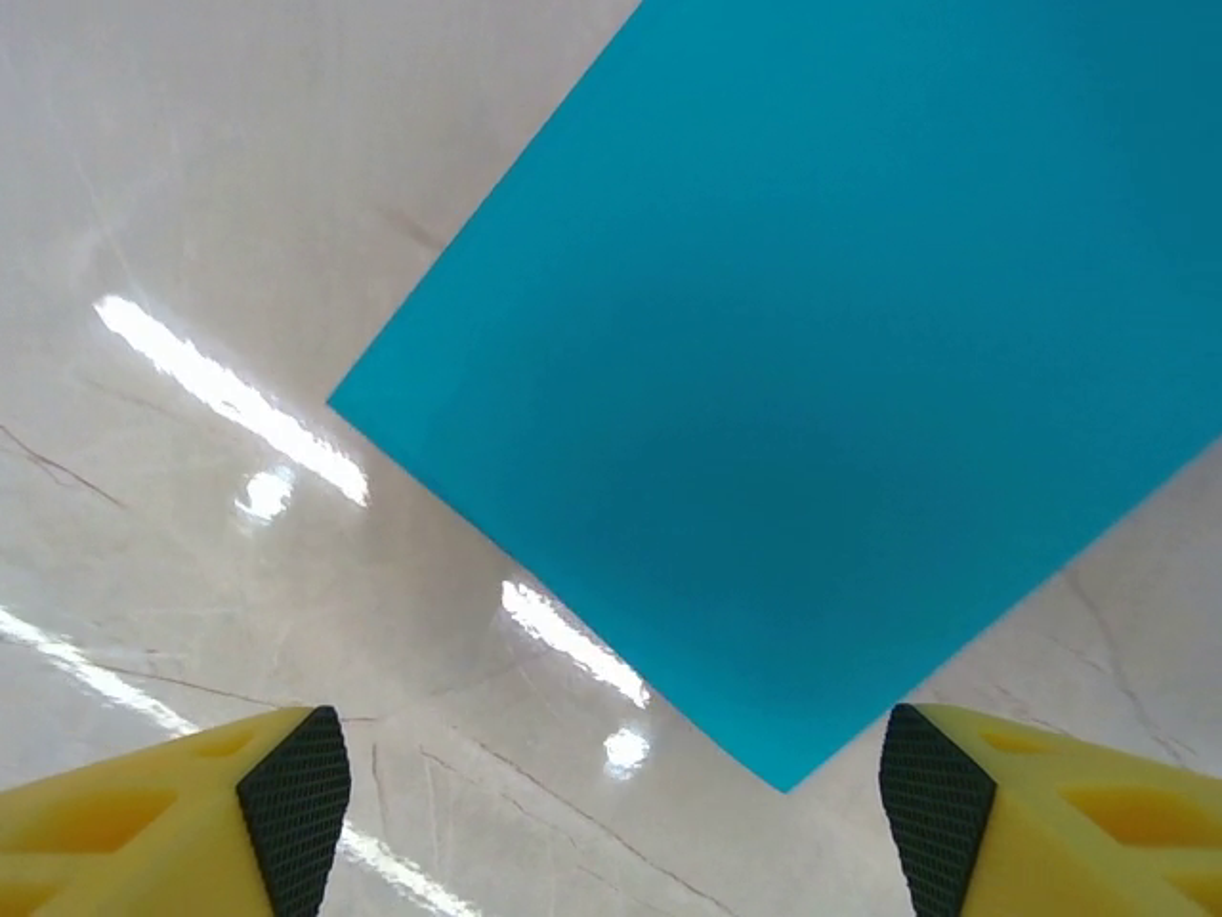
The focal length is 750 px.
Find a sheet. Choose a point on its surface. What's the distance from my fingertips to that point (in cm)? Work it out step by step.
Where the fingertips would meet: at (614, 744), depth ≈ 9.3 cm
Sheet: at (821, 365), depth ≈ 10.4 cm
Ahead = object depth - fingertip depth = 10.4 - 9.3 = 1.1 cm
Right of the fingertips ≈ 2.9 cm
Down from the fingertips ≈ -4.8 cm
Distance = √(ahead² + right² + down²) = √(1.1² + 2.9² + (-4.8)²) = 5.7 cm
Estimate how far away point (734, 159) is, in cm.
9.7
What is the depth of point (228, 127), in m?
0.10
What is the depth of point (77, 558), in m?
0.12
